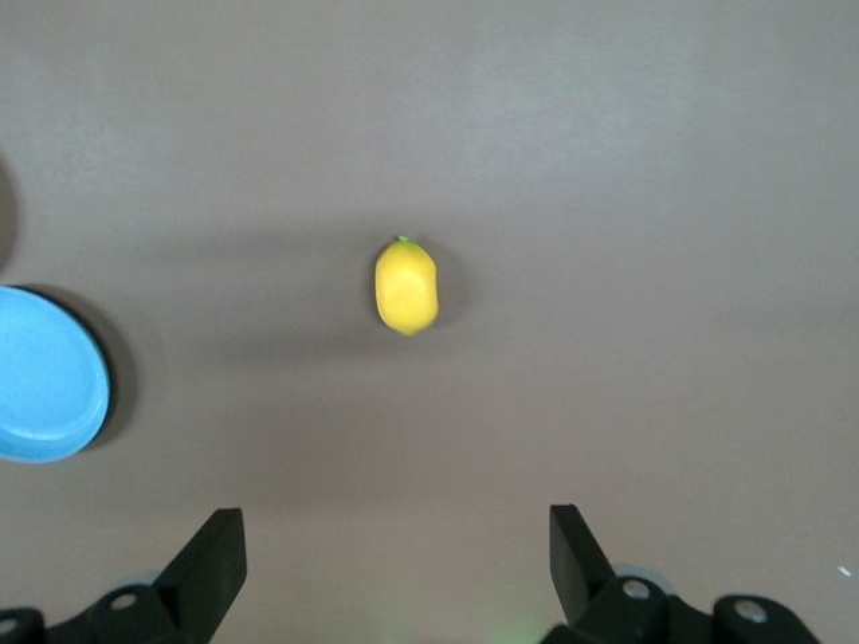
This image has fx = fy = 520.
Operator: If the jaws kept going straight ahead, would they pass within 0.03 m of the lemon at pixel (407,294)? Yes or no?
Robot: No
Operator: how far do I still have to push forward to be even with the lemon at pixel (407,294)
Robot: Roughly 0.32 m
